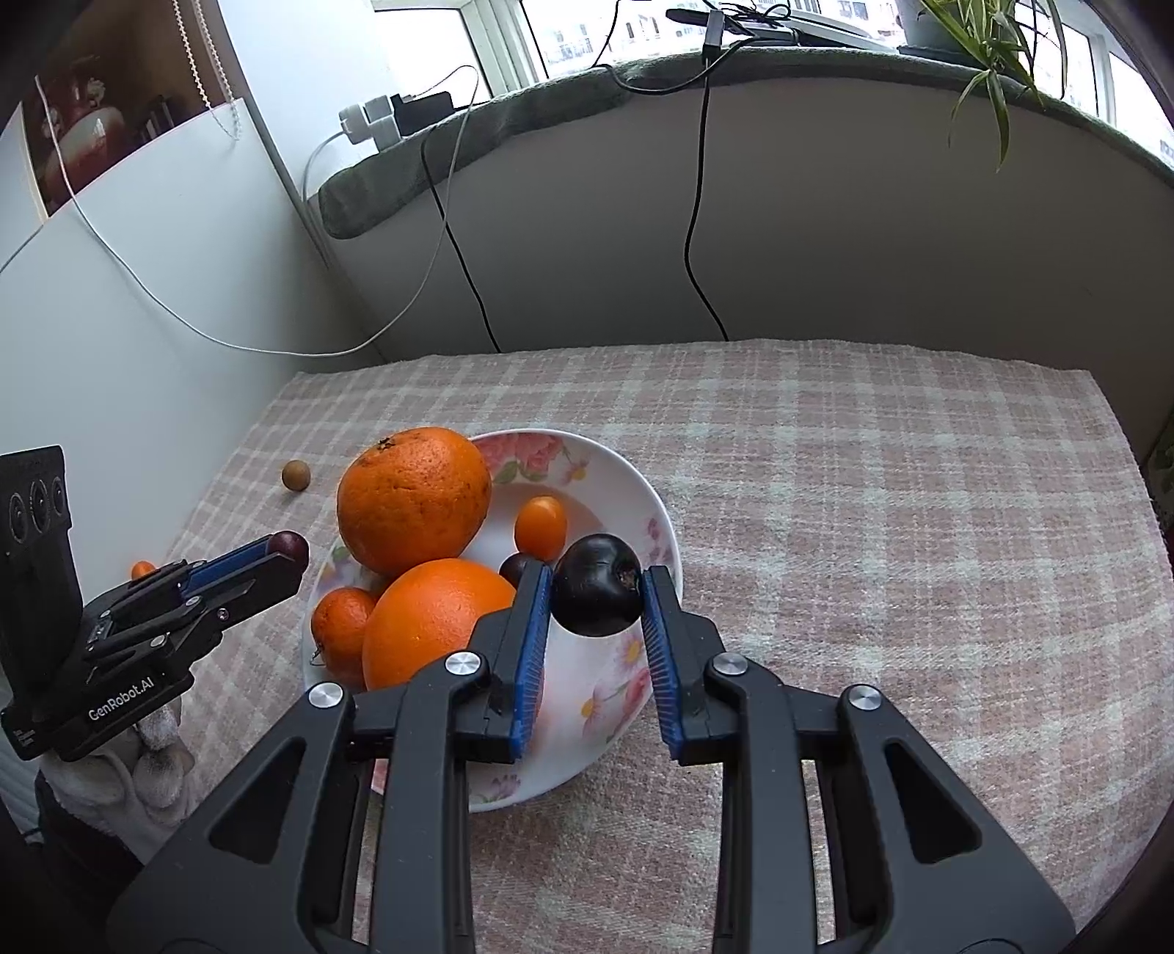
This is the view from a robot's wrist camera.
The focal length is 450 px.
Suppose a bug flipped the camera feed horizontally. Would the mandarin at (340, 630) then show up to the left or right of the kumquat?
right
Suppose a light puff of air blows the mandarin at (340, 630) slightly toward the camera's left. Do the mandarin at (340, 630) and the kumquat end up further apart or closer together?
further apart
